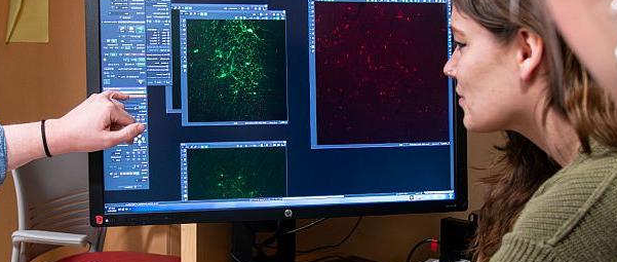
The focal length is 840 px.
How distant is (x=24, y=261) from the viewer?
93.5 inches

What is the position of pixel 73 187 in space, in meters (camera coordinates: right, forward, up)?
(-0.80, 2.81, -0.19)

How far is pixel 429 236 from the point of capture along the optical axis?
191 centimetres

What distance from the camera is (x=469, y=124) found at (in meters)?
1.37

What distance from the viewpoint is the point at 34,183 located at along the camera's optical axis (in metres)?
2.63

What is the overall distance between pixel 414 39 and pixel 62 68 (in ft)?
6.29

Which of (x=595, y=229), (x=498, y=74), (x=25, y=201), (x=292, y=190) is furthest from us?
(x=25, y=201)

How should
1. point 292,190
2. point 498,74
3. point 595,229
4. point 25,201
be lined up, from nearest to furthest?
point 595,229
point 498,74
point 292,190
point 25,201

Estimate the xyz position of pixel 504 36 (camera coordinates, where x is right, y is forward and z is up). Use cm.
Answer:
(29, 127, 14)

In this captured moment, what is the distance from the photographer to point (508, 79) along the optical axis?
128 centimetres

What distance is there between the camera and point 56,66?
10.2 feet

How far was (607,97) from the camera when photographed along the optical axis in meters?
1.10

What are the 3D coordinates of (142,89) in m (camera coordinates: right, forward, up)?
(-0.28, 1.42, 0.07)

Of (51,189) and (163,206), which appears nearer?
(163,206)

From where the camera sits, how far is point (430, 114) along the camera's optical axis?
1607 mm

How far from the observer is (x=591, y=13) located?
0.61 metres

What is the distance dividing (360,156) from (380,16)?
10.2 inches

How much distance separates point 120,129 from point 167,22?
20cm

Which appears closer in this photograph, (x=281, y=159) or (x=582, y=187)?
(x=582, y=187)

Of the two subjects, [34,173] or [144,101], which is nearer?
[144,101]

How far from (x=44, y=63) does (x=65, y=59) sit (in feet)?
0.30

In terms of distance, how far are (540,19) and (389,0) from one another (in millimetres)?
397

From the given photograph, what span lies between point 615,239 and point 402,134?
616 millimetres
